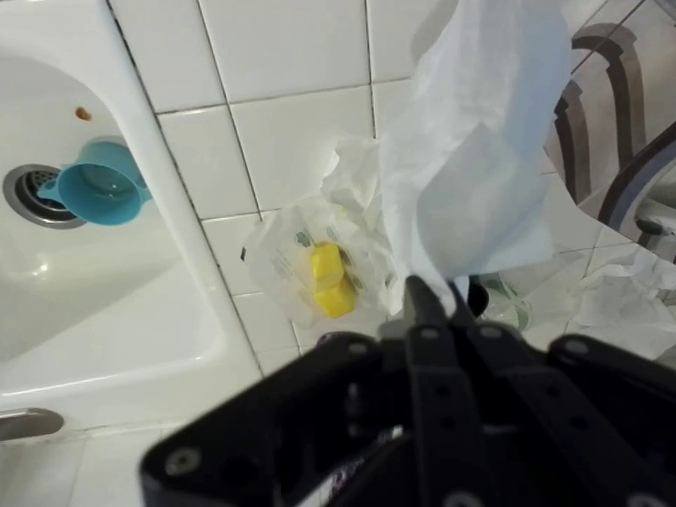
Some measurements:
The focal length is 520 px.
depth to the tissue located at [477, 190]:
0.165 m
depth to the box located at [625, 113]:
0.313 m
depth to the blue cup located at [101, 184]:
0.664 m
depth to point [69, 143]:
0.651 m
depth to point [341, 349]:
0.118 m
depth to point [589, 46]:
0.360 m
